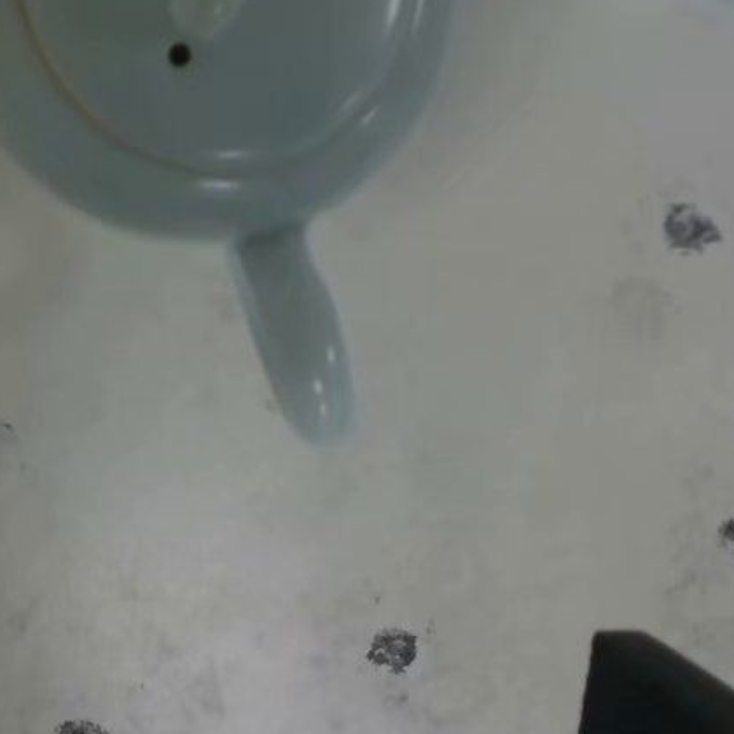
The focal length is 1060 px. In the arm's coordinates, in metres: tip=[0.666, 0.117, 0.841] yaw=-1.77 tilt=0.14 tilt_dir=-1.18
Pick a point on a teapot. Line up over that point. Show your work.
Teapot: at (198, 86)
Going straight down, the gripper lands at: (181, 405)
Gap right in the image ≈ -0.003 m
Gap up in the image ≈ 0.064 m
Image right, in the arm's axes = (cos(yaw), sin(yaw)) = (cos(-1.77), sin(-1.77)) = (-0.198, -0.980)
Image up, in the arm's axes = (-sin(yaw), cos(yaw)) = (0.980, -0.198)
Move = gap right · image right + gap up · image up = -0.003 · (-0.198, -0.980) + 0.064 · (0.980, -0.198) = (0.063, -0.010) m
New position = tip + move = (0.666, 0.117) + (0.063, -0.010) = (0.729, 0.107) m
Length of the move = √(0.063² + (-0.010)²) = 0.064 m
Lined up before moving (within 0.02 m)? 0.064 ≥ 0.02, so no
